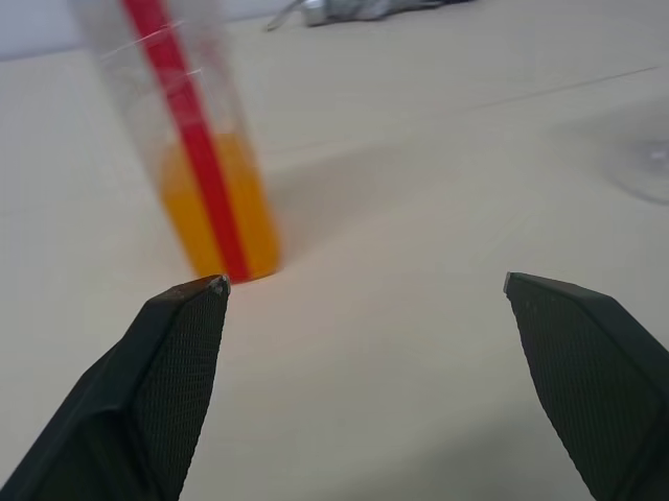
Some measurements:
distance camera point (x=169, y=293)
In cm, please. 8.3 centimeters.
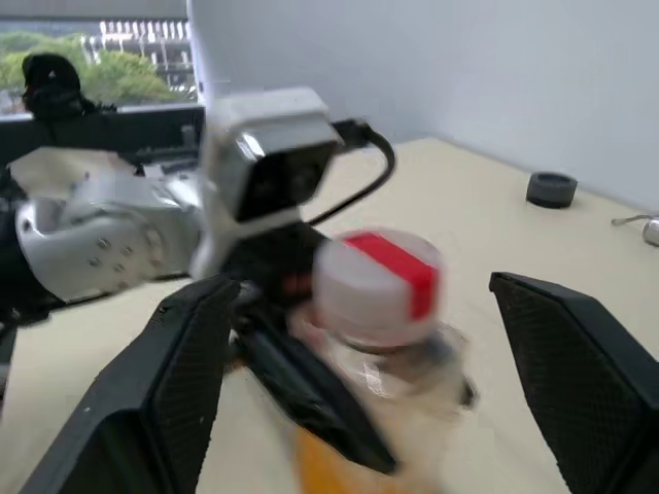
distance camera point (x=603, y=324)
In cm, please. 7.0 centimeters.
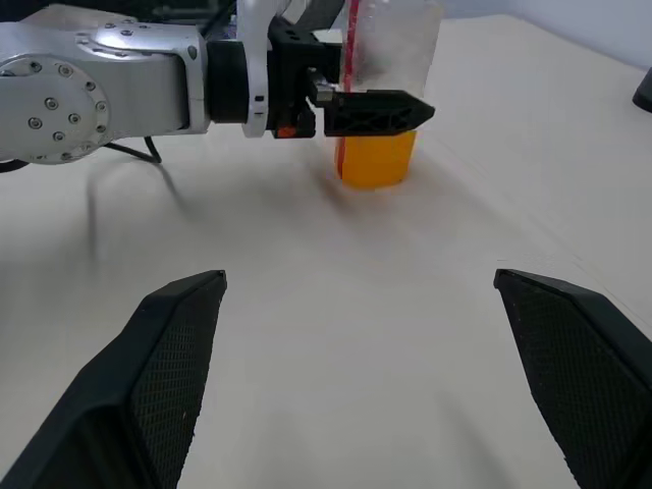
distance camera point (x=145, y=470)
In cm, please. 6.2 centimeters.
